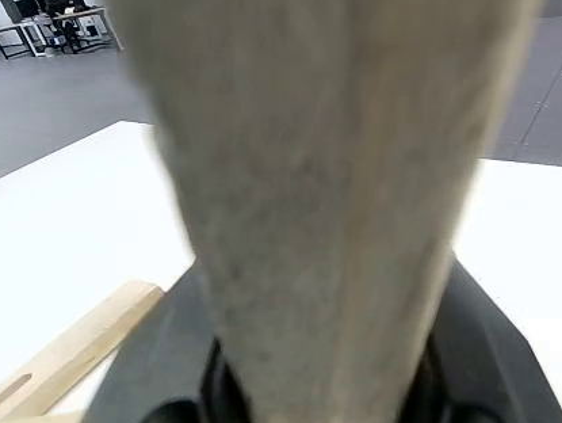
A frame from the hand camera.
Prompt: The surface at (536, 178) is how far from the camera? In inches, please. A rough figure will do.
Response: That's 13 in.

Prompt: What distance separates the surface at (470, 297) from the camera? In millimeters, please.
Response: Approximately 67 mm.

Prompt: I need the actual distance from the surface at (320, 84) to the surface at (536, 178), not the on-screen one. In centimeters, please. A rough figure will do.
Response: The distance is about 38 cm.

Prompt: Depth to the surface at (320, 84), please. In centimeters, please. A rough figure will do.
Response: Looks like 4 cm.

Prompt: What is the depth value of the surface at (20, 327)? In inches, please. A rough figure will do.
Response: Maybe 15 in.

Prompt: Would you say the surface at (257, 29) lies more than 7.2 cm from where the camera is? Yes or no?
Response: no

